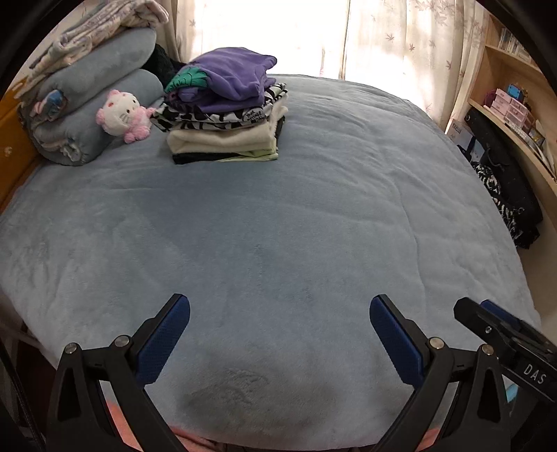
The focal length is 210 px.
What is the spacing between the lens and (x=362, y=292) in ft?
0.999

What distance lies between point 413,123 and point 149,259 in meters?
1.070

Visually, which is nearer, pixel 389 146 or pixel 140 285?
pixel 140 285

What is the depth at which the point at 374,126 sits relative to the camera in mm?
648

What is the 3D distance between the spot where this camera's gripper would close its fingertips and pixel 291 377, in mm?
174

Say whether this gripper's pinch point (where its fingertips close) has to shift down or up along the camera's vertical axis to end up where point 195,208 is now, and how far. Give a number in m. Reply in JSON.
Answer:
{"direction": "up", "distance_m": 0.088}

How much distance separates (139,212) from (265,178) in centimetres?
28.7

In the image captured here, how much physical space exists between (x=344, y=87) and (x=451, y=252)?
98.6cm

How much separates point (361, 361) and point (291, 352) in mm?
96

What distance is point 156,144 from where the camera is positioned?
52.4 centimetres

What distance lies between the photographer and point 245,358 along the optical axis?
24.3 centimetres

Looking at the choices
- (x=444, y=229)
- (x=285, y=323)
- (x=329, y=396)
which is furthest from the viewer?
(x=444, y=229)

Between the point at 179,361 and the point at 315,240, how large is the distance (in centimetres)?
28.5

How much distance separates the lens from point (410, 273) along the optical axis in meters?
0.326

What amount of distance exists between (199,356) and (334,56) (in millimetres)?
1371

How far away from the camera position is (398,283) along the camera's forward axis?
315 millimetres

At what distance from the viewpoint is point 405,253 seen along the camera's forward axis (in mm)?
352

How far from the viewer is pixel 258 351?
0.817 ft

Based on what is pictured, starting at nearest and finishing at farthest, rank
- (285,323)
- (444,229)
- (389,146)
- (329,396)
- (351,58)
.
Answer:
(329,396), (285,323), (444,229), (389,146), (351,58)

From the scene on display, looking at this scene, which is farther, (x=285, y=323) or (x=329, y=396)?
(x=285, y=323)

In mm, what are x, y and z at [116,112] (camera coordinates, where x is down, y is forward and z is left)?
(-373, 424, 493)

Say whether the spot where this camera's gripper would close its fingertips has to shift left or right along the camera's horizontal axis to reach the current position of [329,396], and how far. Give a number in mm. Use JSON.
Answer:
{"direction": "right", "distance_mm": 64}

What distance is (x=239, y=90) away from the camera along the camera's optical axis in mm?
336

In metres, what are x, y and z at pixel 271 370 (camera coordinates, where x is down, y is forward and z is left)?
(0.171, 0.233, 0.010)

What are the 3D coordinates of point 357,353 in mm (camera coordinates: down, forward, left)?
(158, 242, -104)

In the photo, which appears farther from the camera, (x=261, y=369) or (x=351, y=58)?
(x=351, y=58)

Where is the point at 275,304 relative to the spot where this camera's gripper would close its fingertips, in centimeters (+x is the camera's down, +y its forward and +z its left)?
(6.2, 16.0, 0.5)
